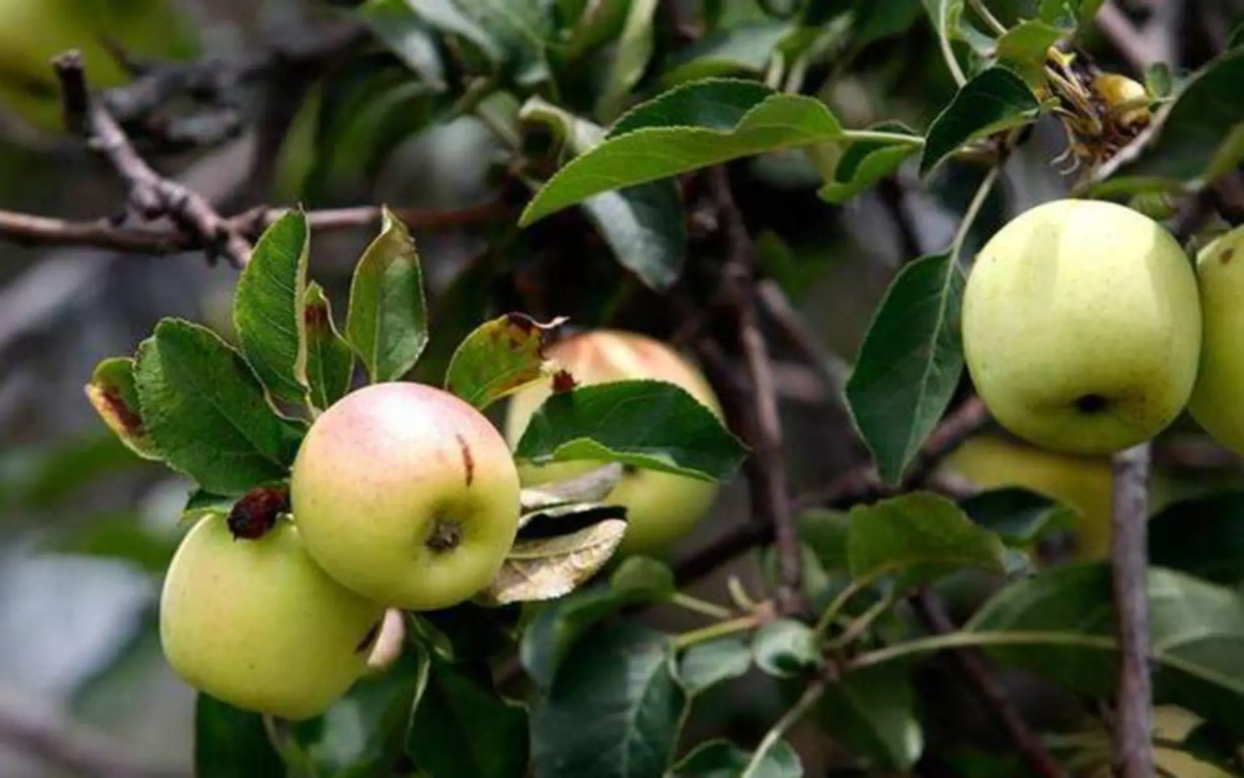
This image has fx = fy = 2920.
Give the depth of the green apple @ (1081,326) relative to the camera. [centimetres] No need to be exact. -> Approximately 74cm.
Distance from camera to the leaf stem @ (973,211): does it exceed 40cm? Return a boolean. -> True
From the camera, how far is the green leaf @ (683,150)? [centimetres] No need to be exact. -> The depth is 79cm.
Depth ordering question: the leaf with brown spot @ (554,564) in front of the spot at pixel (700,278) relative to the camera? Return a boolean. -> True
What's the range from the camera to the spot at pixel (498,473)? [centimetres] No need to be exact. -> Maybe 75cm.
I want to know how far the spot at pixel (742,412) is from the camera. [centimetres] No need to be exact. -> I'd say 108cm.
